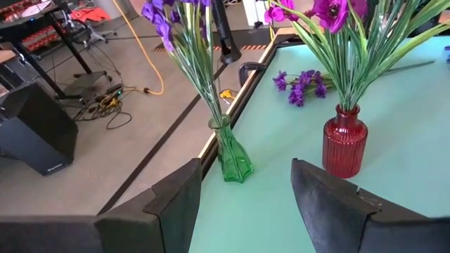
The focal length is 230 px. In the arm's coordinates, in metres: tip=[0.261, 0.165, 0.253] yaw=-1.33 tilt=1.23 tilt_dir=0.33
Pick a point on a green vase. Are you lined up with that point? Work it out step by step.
Green vase: pixel (232, 154)
Where the gripper would land if lowered vertically: below the picture
Gap right in the picture ≈ -0.053 m
Gap up in the picture ≈ 0.197 m
Picture right, in the arm's axes = (cos(yaw), sin(yaw)) = (cos(-1.33), sin(-1.33)) = (0.238, -0.971)
Picture up, in the arm's axes = (-sin(yaw), cos(yaw)) = (0.971, 0.238)
Move = gap right × picture right + gap up × picture up = -0.053 × (0.238, -0.971) + 0.197 × (0.971, 0.238) = (0.179, 0.098) m
Goal = tip + move = (0.261, 0.165) + (0.179, 0.098) = (0.440, 0.263) m
Distance to move = √(0.179² + 0.098²) = 0.204 m
Lined up (within 0.02 m)? 0.204 ≥ 0.02, so no
